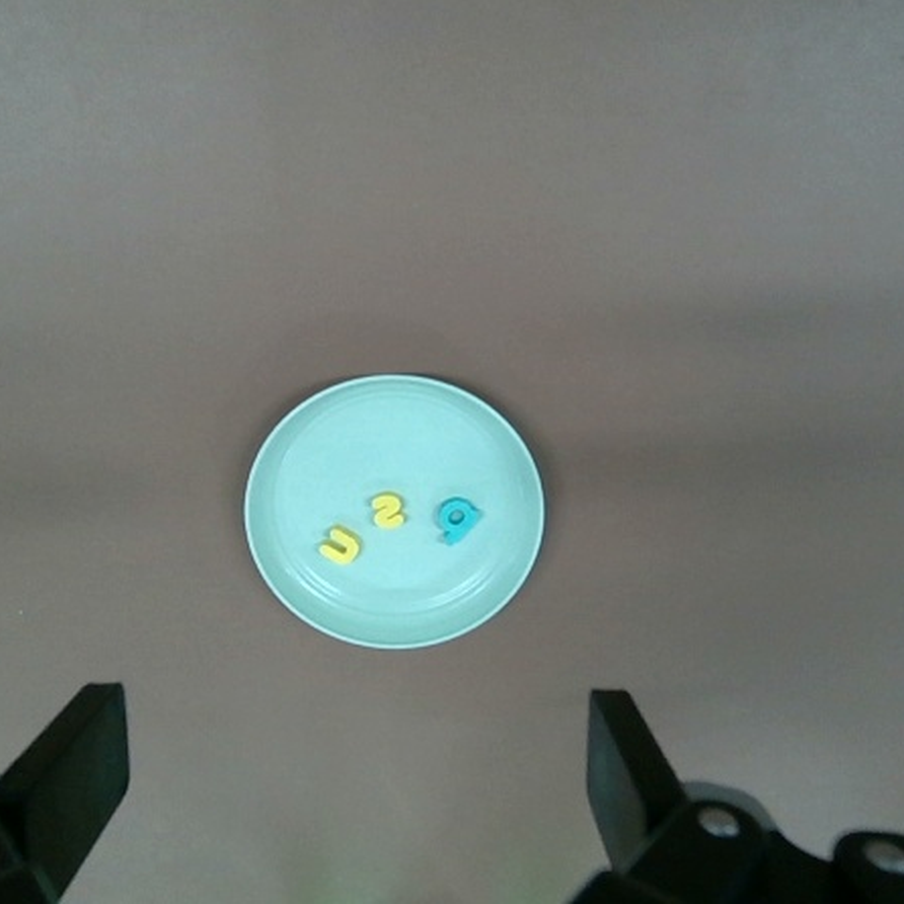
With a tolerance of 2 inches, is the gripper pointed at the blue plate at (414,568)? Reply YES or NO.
NO.
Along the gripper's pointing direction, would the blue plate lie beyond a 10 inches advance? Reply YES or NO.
YES.
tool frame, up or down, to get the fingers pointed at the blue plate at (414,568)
Down.
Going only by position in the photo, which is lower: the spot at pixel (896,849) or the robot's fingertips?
The spot at pixel (896,849).
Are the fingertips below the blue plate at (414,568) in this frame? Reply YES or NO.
YES.
